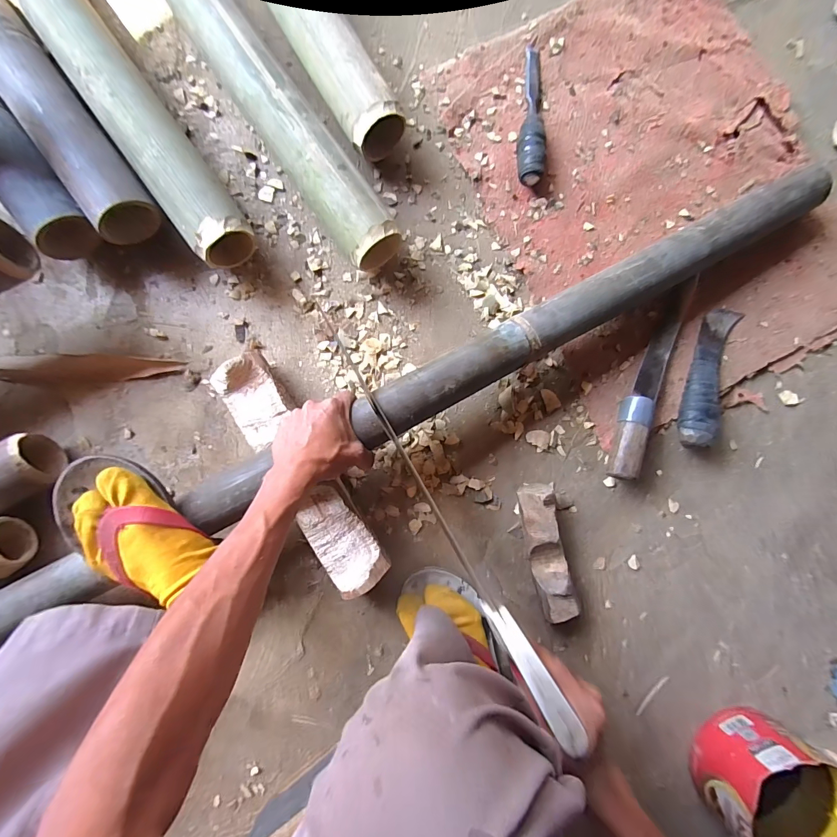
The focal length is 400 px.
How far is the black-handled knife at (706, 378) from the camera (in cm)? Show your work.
Opposite edges: (722, 308), (693, 448)
Physical span across the view ≈ 19.1 cm
Span in pixels = √((722 - 693)² + (448 - 308)²) = 143 px
Distance from the camera = focal length · physical span / span in pixels = 400 · 19.1 / 143 = 53.4 cm
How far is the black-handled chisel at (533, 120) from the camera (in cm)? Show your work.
Opposite edges: (531, 46), (531, 187)
Physical span across the view ≈ 18.9 cm
Span in pixels = 187 - 46 = 141 px
Distance from the camera = focal length · physical span / span in pixels = 400 · 18.9 / 141 = 53.6 cm
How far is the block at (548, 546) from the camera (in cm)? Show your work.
Opposite edges: (532, 484), (563, 623)
Physical span across the view ≈ 18.4 cm
Span in pixels = √((563 - 532)² + (623 - 484)²) = 142 px
Distance from the camera = focal length · physical span / span in pixels = 400 · 18.4 / 142 = 51.8 cm
